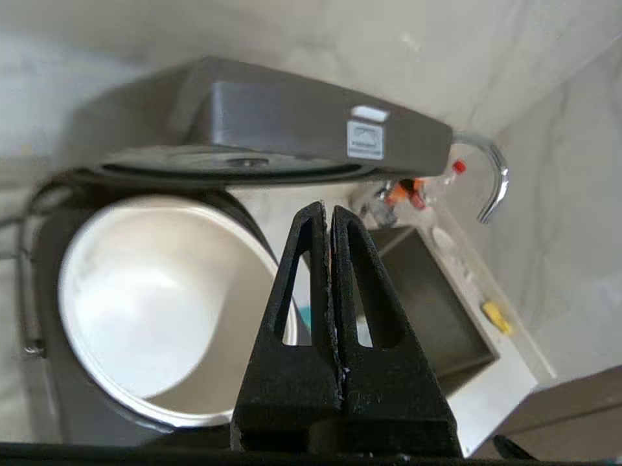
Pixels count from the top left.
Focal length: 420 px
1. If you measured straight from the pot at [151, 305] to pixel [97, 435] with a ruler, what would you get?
240 mm
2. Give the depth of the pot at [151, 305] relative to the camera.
534 mm
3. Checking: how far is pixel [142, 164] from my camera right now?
394 mm
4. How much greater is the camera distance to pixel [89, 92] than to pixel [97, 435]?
160 mm
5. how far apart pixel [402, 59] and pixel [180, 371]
589 mm
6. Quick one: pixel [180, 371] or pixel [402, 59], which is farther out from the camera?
pixel [402, 59]
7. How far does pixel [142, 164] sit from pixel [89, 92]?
150 mm
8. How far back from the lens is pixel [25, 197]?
500 mm
